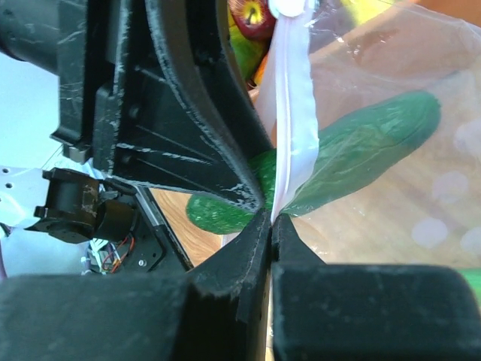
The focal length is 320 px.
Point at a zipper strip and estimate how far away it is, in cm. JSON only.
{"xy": [292, 128], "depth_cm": 12.4}
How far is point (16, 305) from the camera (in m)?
0.03
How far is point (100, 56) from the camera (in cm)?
12.3
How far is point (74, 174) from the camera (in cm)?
41.6
